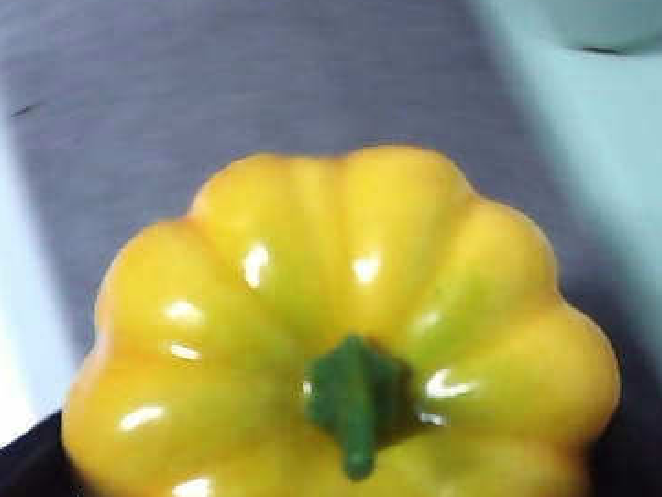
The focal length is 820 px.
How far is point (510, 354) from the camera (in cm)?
11.2
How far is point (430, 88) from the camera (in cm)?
25.7
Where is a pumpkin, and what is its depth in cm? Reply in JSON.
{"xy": [345, 411], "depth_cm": 9.9}
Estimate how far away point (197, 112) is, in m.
0.265
